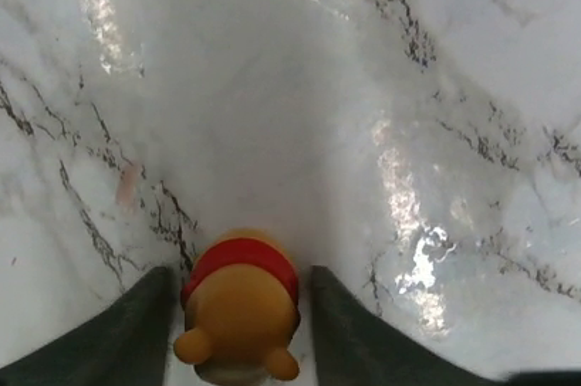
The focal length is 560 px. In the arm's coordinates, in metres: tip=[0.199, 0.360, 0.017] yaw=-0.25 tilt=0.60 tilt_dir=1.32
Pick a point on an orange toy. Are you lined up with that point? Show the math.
Orange toy: at (240, 294)
Going straight down, the gripper lands at: (239, 279)
Gap right in the image ≈ 0.002 m
Gap up in the image ≈ 0.012 m, ignoring height (the point only appears below the landing spot because of the viewpoint)
Image right, in the arm's axes = (cos(yaw), sin(yaw)) = (cos(-0.25), sin(-0.25)) = (0.969, -0.247)
Image up, in the arm's axes = (-sin(yaw), cos(yaw)) = (0.247, 0.969)
Move = gap right × image right + gap up × image up = 0.002 × (0.969, -0.247) + 0.012 × (0.247, 0.969) = (0.005, 0.011) m
New position = tip + move = (0.199, 0.360) + (0.005, 0.011) = (0.204, 0.371) m
Length of the move = √(0.005² + 0.011²) = 0.012 m
Lined up (within 0.02 m)? 0.012 < 0.02, so yes
